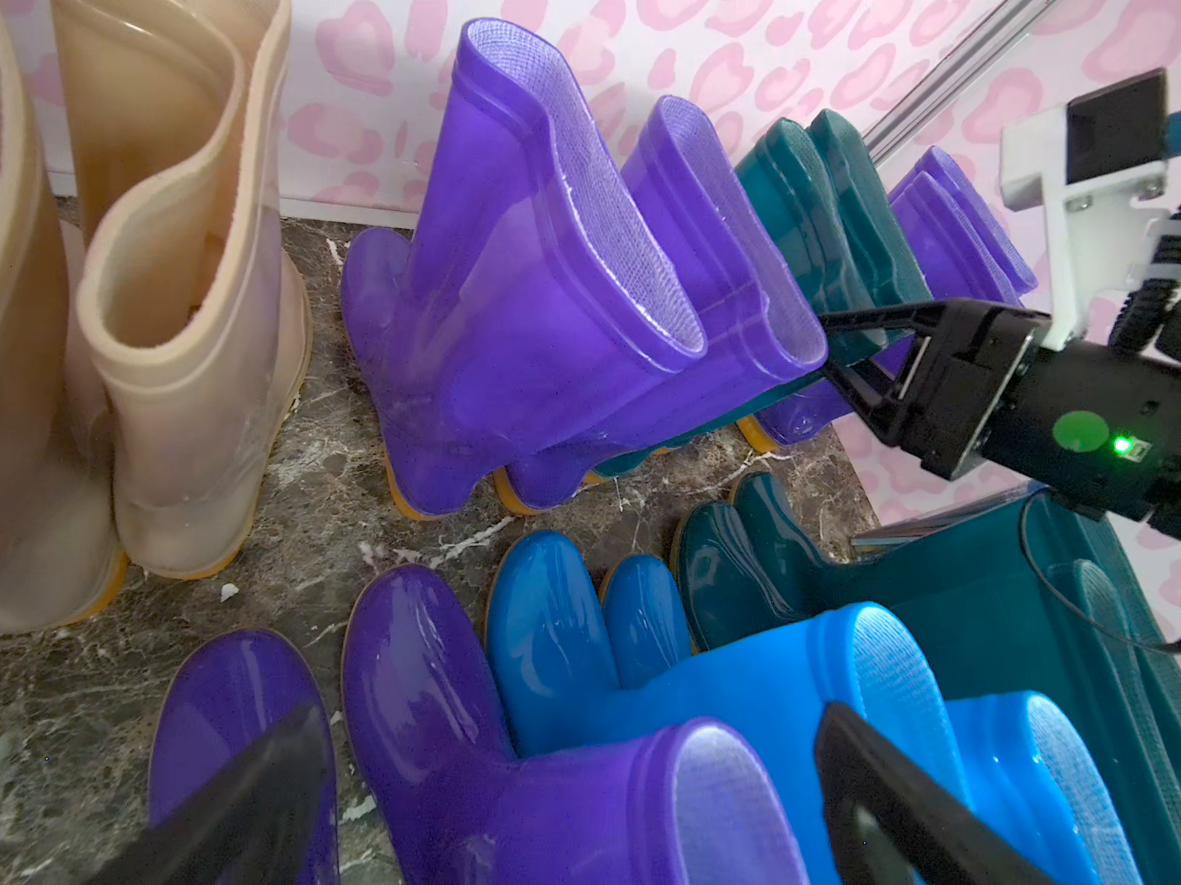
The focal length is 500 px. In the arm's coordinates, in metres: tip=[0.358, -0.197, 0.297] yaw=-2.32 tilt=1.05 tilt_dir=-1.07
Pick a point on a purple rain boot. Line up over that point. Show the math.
Purple rain boot: at (655, 813)
Spot straight below the gripper: (355, 732)
Gap right in the image ≈ 0.036 m
Gap up in the image ≈ -0.016 m
Image right, in the arm's axes = (cos(yaw), sin(yaw)) = (cos(-2.32), sin(-2.32)) = (-0.681, -0.732)
Image up, in the arm's axes = (-sin(yaw), cos(yaw)) = (0.732, -0.681)
Move = gap right × image right + gap up × image up = 0.036 × (-0.681, -0.732) + (-0.016) × (0.732, -0.681) = (-0.036, -0.015) m
New position = tip + move = (0.358, -0.197) + (-0.036, -0.015) = (0.322, -0.212) m
Distance to move = √((-0.036)² + (-0.015)²) = 0.039 m
Lined up before the move (within 0.02 m)? 0.039 ≥ 0.02, so no
